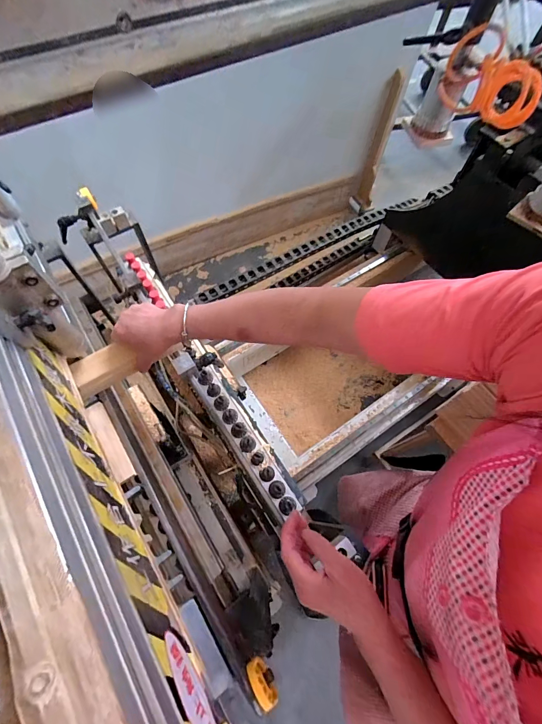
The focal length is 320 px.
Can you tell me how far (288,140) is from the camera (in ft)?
5.05

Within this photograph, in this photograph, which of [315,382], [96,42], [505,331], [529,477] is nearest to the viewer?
[96,42]

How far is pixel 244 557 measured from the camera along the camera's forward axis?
0.82 meters

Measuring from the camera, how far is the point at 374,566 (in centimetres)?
45.8

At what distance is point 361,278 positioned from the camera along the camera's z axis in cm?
148.5

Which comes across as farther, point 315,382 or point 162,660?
point 315,382

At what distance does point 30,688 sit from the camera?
0.18 metres

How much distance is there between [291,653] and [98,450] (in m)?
1.16

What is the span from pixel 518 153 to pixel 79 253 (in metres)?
1.66

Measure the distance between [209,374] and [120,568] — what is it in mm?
409

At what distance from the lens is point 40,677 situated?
0.598ft

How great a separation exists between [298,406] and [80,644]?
1.31 meters

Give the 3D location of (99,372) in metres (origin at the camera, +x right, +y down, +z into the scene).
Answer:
(-0.256, 0.015, 0.477)

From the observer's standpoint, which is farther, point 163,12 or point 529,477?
point 529,477

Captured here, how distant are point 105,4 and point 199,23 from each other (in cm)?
5.6

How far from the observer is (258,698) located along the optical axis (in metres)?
0.37

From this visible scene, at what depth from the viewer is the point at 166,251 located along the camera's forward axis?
1.56 meters

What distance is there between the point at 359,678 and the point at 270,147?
6.151 ft

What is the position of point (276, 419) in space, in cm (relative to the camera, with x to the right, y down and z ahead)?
(2.6, 25.4, 142.8)

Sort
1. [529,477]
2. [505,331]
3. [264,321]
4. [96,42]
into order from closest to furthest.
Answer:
[96,42]
[529,477]
[505,331]
[264,321]

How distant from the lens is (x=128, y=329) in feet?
1.47

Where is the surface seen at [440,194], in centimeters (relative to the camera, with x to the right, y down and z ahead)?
(87.9, -86.6, 167.3)
